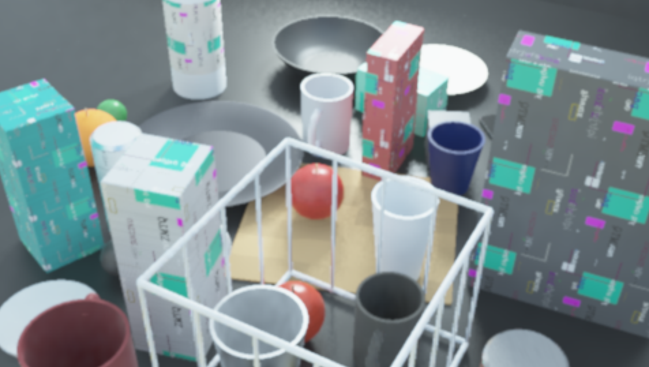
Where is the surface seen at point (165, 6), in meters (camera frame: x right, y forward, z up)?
(-0.214, 1.116, 0.240)

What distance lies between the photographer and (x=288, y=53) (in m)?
1.261

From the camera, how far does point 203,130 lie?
3.656 ft

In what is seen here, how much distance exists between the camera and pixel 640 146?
0.711 meters

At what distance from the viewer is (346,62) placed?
1.273 meters

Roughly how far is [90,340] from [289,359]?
0.194 meters

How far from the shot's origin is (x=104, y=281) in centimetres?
90.1

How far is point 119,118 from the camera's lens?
3.623 feet

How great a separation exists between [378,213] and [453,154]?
0.177 meters

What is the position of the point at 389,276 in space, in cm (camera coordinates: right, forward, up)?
(6.4, 79.2, -9.2)

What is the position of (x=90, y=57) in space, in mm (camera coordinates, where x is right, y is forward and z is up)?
(-357, 1274, 193)

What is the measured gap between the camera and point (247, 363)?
2.276ft

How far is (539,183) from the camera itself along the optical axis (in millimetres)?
779

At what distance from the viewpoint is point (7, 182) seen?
88.0 centimetres
